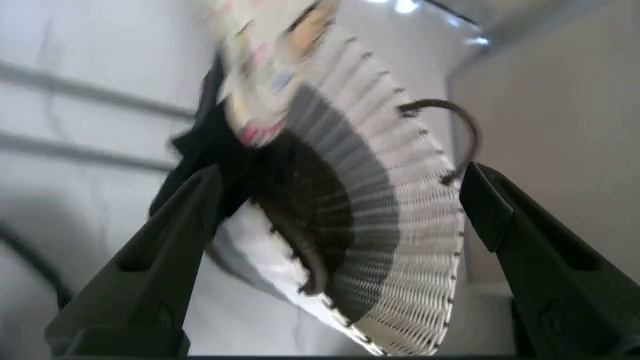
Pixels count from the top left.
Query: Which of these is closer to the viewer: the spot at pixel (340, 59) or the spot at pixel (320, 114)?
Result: the spot at pixel (340, 59)
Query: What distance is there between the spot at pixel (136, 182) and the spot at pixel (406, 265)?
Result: 59.2cm
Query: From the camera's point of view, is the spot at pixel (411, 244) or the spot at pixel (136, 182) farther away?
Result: the spot at pixel (136, 182)
